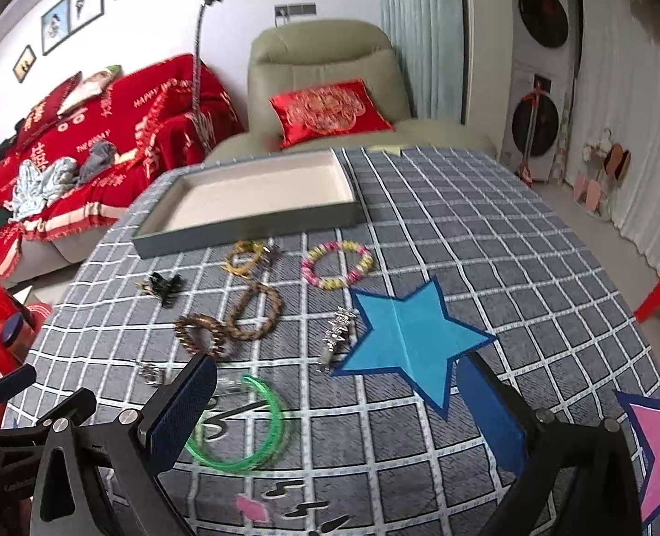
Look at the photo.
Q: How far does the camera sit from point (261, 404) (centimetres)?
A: About 18.1 centimeters
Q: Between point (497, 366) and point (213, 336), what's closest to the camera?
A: Point (497, 366)
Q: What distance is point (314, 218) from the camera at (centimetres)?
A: About 31.9 centimeters
